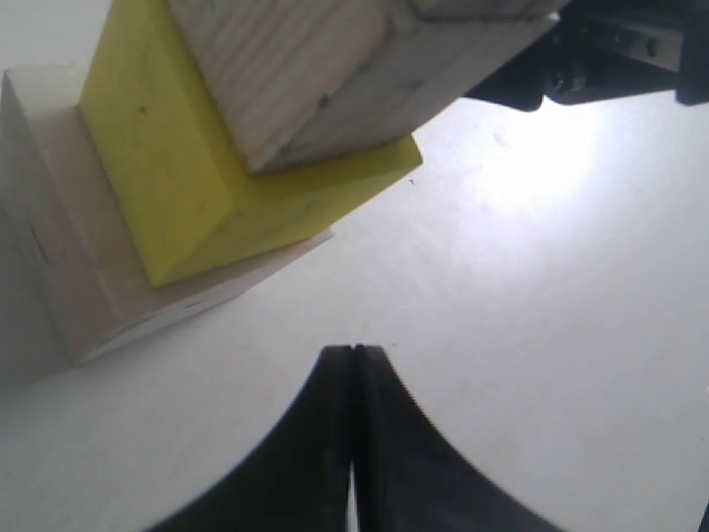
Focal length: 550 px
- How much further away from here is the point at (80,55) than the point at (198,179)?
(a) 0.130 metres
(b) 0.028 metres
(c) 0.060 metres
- a
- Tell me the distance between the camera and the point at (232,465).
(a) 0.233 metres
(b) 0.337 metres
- a
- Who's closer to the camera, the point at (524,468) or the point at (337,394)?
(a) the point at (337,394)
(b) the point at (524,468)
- a
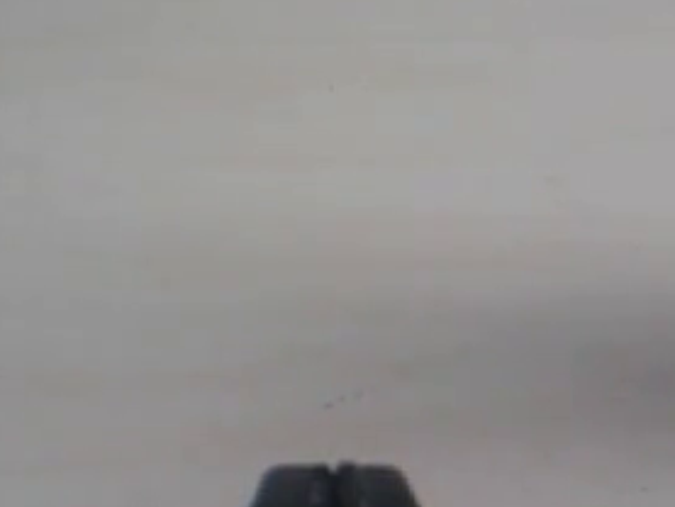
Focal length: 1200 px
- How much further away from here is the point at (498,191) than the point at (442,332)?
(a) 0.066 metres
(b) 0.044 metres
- a
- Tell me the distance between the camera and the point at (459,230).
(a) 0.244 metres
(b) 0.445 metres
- b
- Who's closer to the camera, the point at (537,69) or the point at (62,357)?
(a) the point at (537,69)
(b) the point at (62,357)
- b
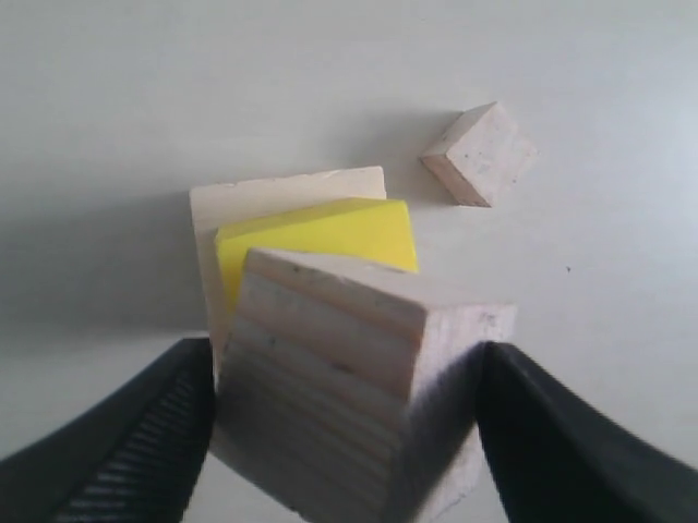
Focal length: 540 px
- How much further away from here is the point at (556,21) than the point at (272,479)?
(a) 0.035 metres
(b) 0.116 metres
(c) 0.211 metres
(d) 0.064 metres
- c
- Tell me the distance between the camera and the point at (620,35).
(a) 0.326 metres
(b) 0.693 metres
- a
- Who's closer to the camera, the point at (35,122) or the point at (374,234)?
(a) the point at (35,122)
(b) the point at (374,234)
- b
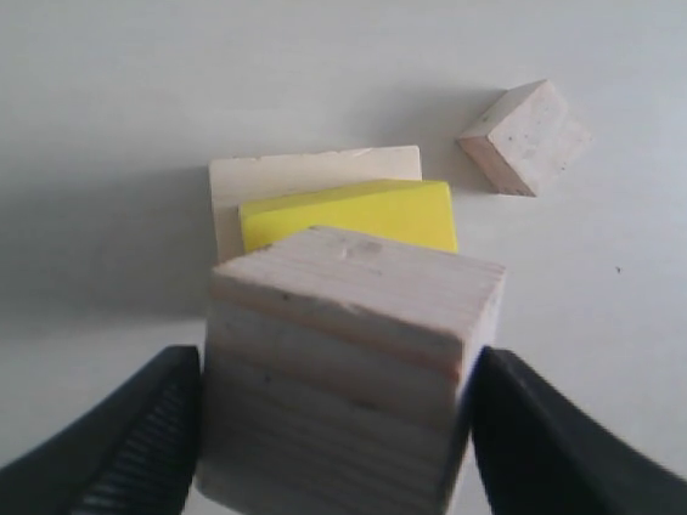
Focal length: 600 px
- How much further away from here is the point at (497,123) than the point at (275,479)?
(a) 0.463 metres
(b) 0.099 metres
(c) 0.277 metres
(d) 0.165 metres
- d
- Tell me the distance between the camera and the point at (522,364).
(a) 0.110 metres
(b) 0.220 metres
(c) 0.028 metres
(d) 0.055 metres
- a
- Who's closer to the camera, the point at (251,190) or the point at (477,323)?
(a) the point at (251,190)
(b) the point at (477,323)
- b
